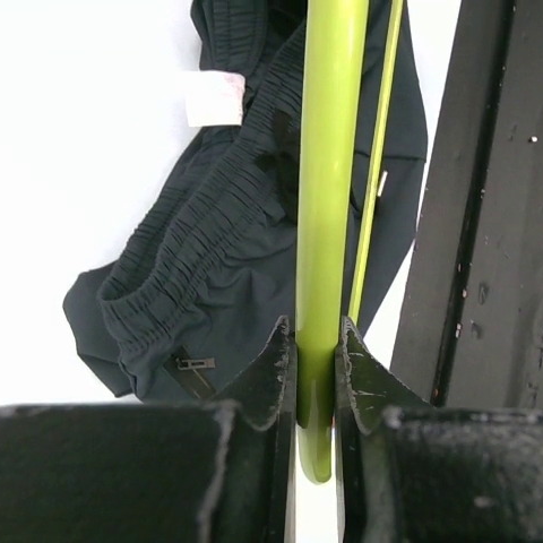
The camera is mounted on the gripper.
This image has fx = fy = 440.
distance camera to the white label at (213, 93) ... 28.2 centimetres.
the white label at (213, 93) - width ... 3.6 centimetres.
